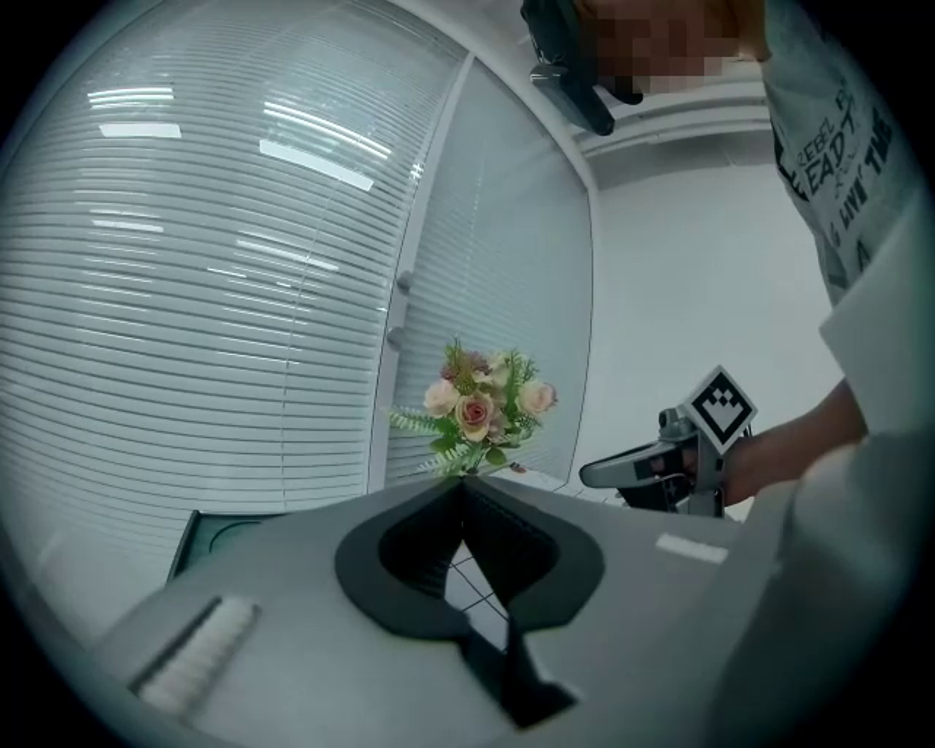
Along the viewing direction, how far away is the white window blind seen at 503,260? Depth: 61.2 cm.
